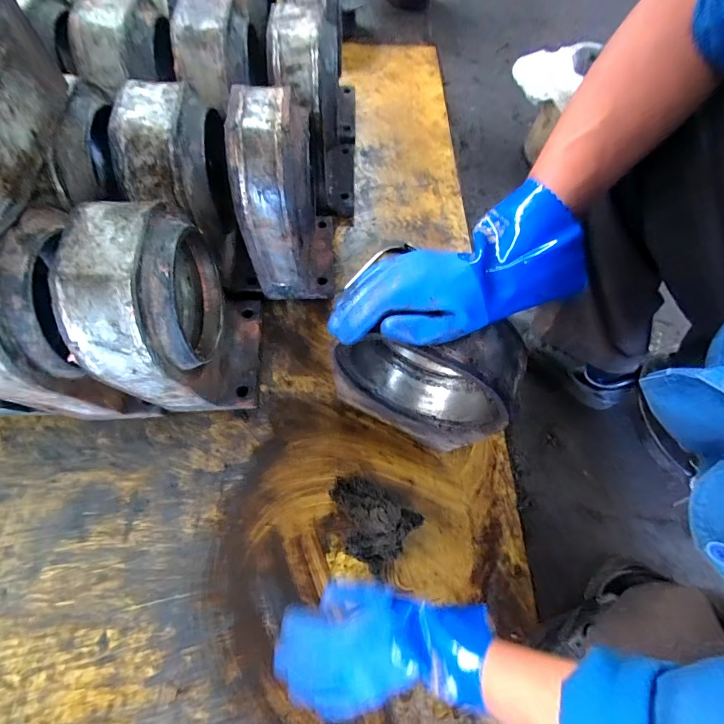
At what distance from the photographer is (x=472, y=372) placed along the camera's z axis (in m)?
0.351

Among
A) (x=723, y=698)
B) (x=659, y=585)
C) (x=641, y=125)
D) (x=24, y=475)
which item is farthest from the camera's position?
(x=24, y=475)

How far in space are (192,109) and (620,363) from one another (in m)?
0.752

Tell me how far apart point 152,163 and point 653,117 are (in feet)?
1.763

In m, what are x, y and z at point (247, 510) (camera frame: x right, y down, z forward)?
(-0.181, 0.234, 0.571)

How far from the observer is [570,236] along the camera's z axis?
1.059 ft

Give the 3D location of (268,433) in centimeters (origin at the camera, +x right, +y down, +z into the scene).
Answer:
(-15.9, 12.2, 61.9)

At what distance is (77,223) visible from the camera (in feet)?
1.271

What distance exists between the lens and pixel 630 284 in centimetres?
47.2

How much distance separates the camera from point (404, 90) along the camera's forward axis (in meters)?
1.141

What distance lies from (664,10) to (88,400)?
2.335 feet

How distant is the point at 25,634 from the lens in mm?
496

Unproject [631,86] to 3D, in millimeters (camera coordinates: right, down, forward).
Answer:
(207, -212, 279)

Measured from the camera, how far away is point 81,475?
577mm

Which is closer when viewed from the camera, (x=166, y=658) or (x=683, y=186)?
(x=683, y=186)

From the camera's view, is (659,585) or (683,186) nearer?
(683,186)

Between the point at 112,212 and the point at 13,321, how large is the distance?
153 millimetres

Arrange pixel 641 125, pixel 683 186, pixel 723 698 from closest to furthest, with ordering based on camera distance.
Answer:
pixel 723 698
pixel 641 125
pixel 683 186

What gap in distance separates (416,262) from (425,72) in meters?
1.218

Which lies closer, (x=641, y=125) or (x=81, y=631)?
(x=641, y=125)

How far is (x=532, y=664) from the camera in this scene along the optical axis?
0.343 m

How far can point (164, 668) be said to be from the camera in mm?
488

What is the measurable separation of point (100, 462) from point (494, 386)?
614mm
